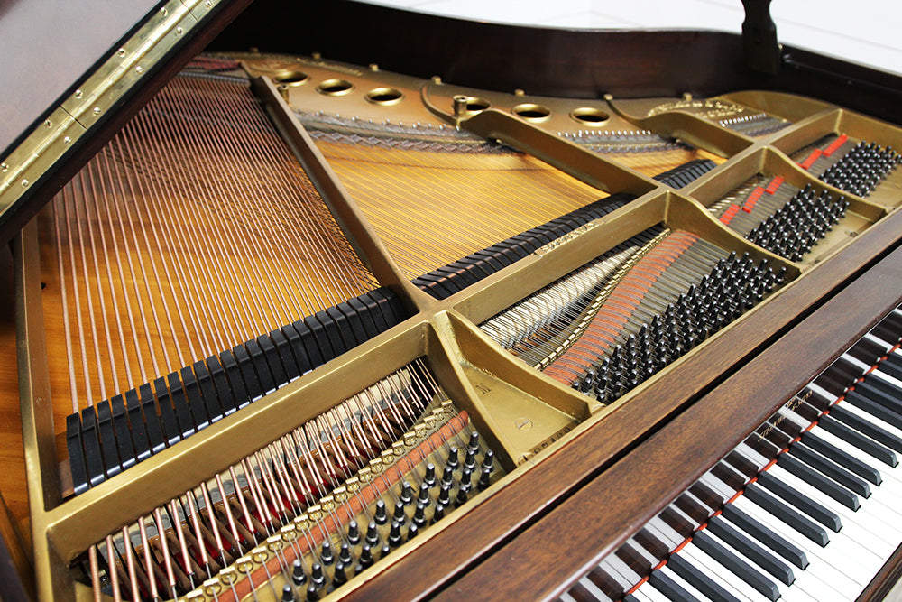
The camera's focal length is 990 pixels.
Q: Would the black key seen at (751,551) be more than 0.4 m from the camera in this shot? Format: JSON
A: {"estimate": true}
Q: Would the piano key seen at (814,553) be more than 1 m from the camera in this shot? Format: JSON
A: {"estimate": false}
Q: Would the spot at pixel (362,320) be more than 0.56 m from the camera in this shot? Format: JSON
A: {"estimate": true}
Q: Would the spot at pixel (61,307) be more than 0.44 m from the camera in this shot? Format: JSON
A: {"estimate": true}
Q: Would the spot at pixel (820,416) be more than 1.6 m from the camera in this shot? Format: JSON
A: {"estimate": false}
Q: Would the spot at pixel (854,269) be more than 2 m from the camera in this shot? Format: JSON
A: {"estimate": false}
